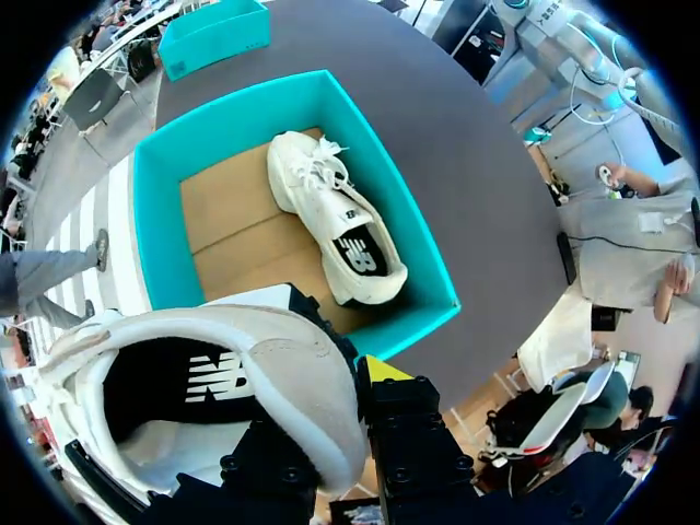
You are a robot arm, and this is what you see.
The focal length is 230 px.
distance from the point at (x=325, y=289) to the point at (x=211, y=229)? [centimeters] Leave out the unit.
20.5
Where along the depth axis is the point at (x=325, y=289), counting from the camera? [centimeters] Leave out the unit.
33.8
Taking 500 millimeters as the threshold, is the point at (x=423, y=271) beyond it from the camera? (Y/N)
N.
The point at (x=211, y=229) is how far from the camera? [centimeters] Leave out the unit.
31.7
